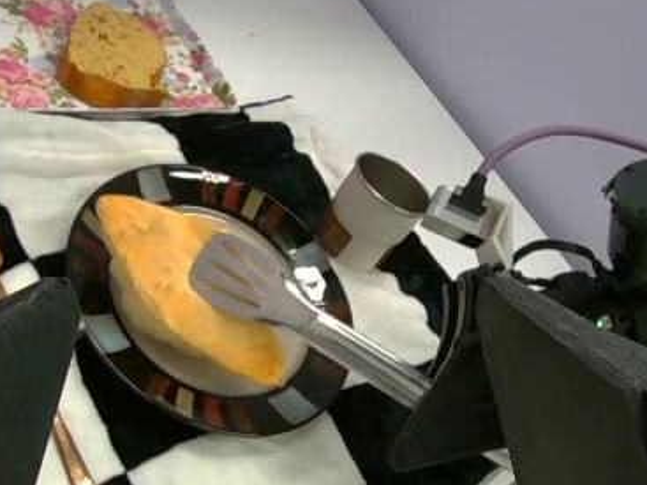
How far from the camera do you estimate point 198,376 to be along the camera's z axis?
44.8 centimetres

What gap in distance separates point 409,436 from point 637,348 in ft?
1.01

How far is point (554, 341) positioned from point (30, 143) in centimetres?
45.0

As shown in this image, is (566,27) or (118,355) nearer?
(118,355)

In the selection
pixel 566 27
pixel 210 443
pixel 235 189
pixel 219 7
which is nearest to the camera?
pixel 210 443

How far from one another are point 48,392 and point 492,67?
2.899 ft

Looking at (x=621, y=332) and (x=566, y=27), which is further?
(x=566, y=27)

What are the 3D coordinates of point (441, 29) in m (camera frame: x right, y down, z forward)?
(0.167, -0.303, 0.972)

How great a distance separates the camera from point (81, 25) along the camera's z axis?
589 millimetres

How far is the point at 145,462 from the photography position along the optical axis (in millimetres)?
397

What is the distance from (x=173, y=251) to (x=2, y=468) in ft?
1.06

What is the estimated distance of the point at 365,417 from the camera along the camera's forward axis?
51.4 centimetres

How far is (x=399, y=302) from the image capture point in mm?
610

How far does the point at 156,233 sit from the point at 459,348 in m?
0.20

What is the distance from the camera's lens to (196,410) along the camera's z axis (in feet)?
1.38

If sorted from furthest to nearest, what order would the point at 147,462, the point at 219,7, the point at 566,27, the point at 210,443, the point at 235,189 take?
the point at 566,27 → the point at 219,7 → the point at 235,189 → the point at 210,443 → the point at 147,462

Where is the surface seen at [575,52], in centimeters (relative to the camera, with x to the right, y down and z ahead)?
(31.2, -23.6, 85.3)

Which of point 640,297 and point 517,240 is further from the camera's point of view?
point 517,240

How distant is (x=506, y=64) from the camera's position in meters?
0.92

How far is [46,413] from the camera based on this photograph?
0.442 ft

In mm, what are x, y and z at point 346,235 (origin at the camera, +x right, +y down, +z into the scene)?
(19, -6, 587)

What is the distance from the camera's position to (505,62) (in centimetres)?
91.7

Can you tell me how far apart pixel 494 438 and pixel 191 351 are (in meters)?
0.19
